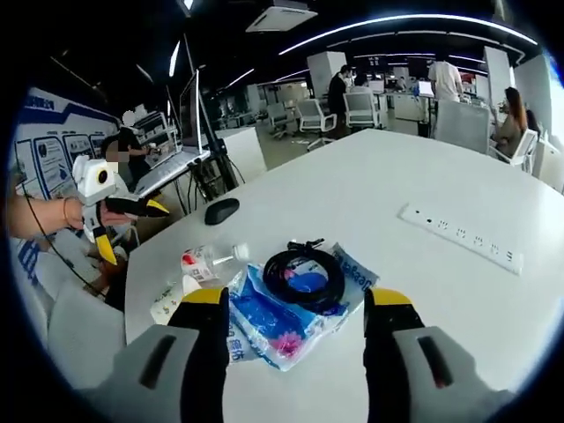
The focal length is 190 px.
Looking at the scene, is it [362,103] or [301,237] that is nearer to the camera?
[301,237]

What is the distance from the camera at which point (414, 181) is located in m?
0.387

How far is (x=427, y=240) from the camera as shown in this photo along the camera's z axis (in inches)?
9.58

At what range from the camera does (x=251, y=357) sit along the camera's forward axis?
0.156 meters

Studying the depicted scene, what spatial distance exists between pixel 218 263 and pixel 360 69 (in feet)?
11.829

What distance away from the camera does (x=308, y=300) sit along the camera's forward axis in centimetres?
19.7

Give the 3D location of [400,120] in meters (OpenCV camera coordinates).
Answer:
(3.021, -2.365, 4.107)

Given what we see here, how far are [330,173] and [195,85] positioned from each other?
0.464 m

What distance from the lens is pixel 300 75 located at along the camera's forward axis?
5.040m

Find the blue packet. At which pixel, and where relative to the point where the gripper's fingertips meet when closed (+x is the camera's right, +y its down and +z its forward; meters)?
(282, 327), offset (-0.021, 0.076, 0.041)

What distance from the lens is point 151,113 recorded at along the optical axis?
3250 millimetres

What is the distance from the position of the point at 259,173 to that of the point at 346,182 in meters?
1.757

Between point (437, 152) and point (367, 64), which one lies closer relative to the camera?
point (437, 152)

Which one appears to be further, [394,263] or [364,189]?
[364,189]

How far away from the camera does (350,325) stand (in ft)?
0.584

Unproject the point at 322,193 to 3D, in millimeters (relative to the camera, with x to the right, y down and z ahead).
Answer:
(74, -29, 435)

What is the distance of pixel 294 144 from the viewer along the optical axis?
3.689 meters

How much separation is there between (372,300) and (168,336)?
10.1 centimetres
